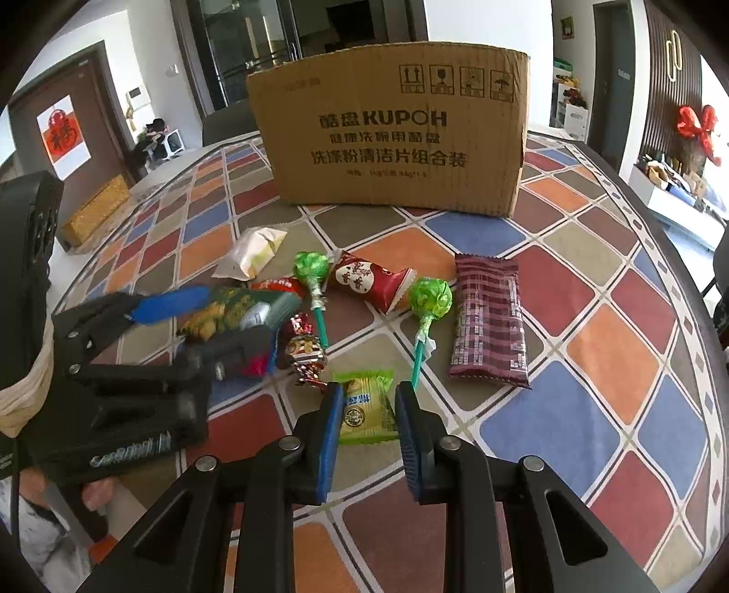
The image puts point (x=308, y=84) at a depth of 165 millimetres.
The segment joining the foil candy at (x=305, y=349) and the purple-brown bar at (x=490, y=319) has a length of 103 millimetres.
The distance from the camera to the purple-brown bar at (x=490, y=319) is 149 millimetres.
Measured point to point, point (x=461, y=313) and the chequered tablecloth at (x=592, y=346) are 93 millimetres apart.
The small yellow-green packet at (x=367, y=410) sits 115 millimetres from the camera.
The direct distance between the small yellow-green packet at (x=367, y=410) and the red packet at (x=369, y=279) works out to 81 millimetres.
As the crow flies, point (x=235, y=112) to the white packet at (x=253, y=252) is 960 millimetres.
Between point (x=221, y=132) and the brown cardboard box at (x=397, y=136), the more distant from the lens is point (x=221, y=132).
